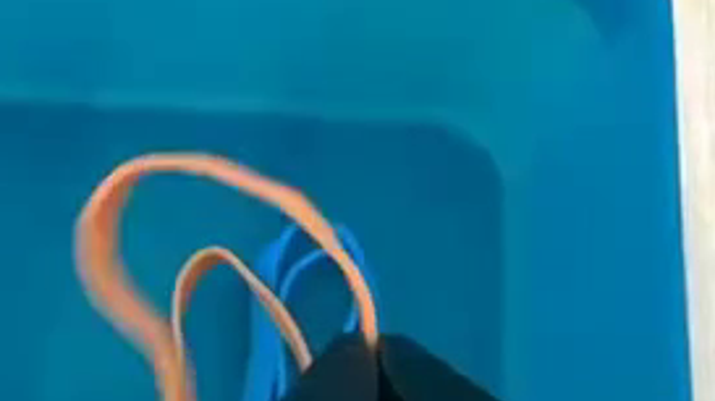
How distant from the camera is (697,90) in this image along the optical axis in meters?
0.19

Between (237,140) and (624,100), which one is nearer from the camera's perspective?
(624,100)

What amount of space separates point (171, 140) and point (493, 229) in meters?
0.07

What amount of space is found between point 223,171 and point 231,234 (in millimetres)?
14

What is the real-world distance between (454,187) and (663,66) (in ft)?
0.21

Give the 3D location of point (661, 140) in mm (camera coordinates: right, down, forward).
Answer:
(40, -8, 118)

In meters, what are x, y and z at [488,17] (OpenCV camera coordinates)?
(0.022, -0.032, 0.150)

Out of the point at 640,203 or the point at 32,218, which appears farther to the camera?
the point at 32,218

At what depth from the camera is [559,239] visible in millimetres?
154

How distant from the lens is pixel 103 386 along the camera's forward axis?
164mm

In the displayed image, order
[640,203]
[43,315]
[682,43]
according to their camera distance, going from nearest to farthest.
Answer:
[640,203], [43,315], [682,43]

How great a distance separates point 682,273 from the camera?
11.0 cm

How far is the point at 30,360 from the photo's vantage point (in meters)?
0.17

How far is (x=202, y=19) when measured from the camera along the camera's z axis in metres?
0.16

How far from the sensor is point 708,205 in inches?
7.17

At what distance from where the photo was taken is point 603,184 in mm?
133

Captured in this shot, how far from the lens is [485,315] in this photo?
172 mm

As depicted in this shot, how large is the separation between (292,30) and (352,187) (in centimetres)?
3.7

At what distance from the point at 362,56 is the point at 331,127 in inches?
0.86

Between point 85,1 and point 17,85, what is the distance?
0.128ft

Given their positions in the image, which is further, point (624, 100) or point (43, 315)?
point (43, 315)

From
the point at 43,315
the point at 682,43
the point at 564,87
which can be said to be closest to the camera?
the point at 564,87

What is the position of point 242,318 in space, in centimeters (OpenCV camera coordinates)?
(-2.3, 2.4, 17.0)
